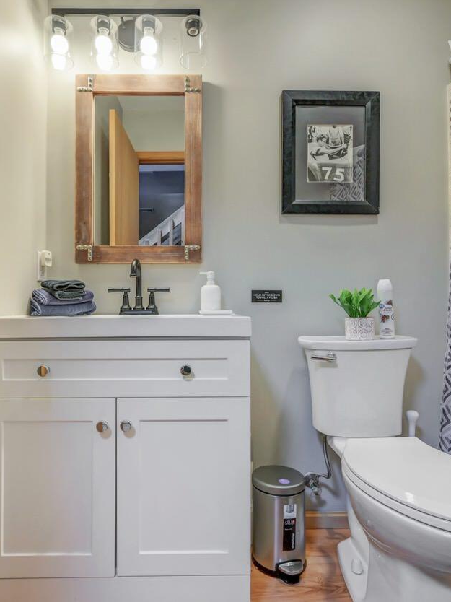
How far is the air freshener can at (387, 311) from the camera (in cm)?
134.7
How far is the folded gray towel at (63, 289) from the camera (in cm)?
130.5
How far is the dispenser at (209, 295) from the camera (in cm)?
139.0
